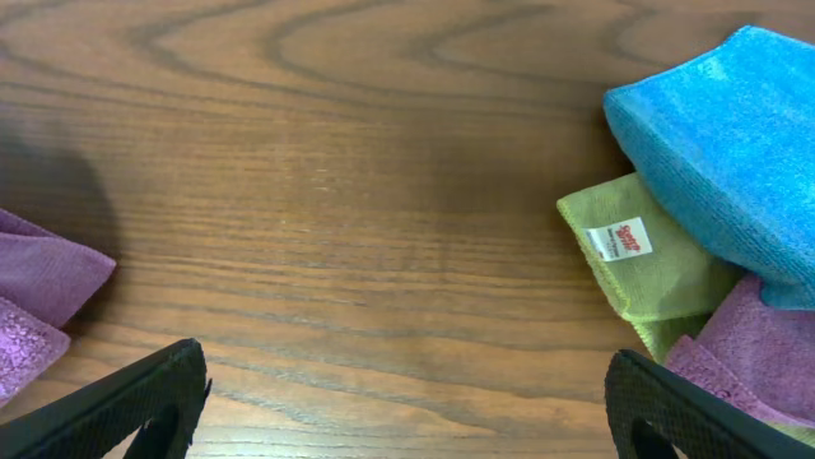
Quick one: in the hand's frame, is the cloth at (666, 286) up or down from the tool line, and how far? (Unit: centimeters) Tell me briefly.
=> Move 5.6 centimeters down.
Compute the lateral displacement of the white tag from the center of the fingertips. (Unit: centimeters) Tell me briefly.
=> It comes to 12.4 centimeters to the right.
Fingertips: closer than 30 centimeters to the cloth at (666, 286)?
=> Yes
